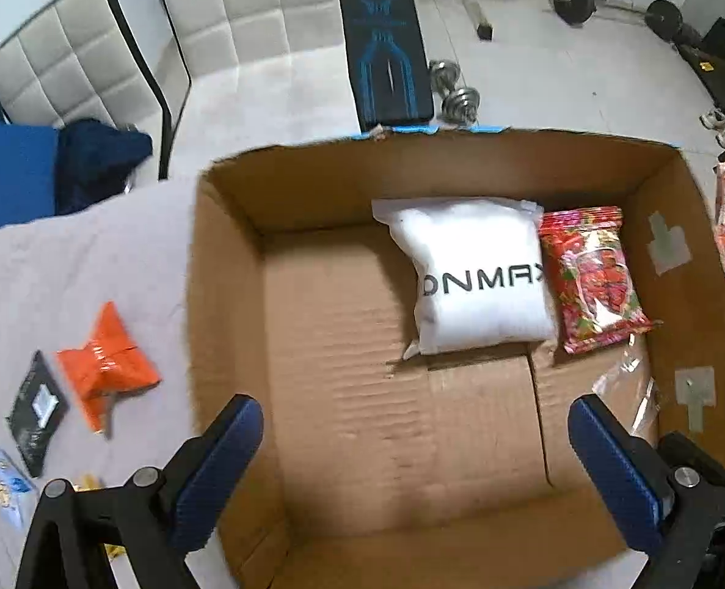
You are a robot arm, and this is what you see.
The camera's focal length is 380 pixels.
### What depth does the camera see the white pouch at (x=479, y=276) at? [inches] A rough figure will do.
roughly 9 inches

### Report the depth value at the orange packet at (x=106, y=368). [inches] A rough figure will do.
roughly 10 inches

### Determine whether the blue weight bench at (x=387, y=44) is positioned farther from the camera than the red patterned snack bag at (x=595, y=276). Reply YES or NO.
YES

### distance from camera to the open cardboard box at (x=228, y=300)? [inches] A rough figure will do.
roughly 9 inches

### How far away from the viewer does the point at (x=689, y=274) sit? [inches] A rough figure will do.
roughly 8 inches

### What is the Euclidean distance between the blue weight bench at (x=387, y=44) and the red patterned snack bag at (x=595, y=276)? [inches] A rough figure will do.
roughly 48 inches

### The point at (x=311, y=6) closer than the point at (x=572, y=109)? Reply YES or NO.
YES

